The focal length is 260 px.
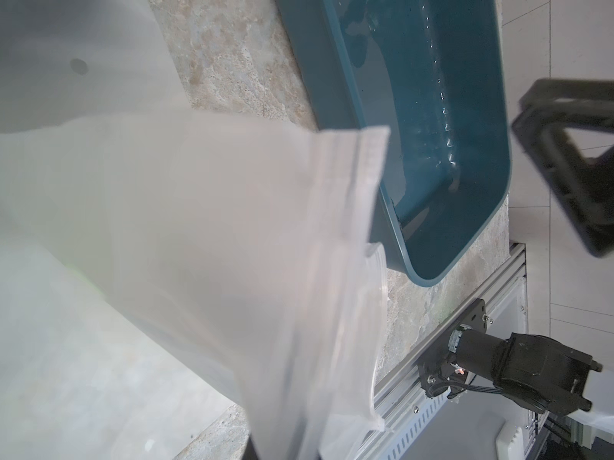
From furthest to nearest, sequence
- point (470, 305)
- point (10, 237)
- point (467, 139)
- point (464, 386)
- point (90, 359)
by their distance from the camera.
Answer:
point (470, 305)
point (464, 386)
point (467, 139)
point (90, 359)
point (10, 237)

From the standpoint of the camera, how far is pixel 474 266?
1.623 ft

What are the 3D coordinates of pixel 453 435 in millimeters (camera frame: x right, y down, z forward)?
(266, 354, 484)

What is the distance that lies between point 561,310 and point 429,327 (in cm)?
41.5

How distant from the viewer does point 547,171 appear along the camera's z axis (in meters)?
0.162

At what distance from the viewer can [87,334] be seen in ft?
0.523

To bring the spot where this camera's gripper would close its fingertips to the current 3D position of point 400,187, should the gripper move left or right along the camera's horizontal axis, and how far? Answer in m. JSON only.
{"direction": "right", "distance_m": 0.128}

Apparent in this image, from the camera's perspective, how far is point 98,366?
16.4 cm

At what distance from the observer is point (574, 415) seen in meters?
0.322

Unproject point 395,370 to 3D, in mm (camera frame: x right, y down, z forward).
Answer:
(124, 188, 371)

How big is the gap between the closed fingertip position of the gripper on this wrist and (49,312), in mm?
165

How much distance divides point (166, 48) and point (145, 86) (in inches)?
1.26

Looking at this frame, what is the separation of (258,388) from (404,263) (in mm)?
194

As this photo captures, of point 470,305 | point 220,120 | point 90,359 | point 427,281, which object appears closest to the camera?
point 90,359

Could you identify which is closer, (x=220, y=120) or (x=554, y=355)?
(x=220, y=120)

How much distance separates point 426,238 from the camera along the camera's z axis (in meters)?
0.339

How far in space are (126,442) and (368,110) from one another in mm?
370

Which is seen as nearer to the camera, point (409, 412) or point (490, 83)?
point (490, 83)

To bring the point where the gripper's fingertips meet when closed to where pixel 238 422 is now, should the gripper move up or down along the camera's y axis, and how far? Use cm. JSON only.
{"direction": "down", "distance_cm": 11.6}

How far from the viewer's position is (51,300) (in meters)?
0.148

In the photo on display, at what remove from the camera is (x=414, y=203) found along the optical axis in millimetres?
371

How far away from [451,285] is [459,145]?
209 millimetres

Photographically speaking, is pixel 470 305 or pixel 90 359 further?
pixel 470 305

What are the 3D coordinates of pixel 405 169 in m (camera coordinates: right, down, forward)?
(0.126, -0.074, 0.355)

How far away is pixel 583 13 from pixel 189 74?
615 mm

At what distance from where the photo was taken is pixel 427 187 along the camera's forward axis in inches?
15.15

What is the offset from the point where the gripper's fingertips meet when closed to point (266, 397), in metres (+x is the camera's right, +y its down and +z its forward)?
(-0.005, -0.003, -0.012)
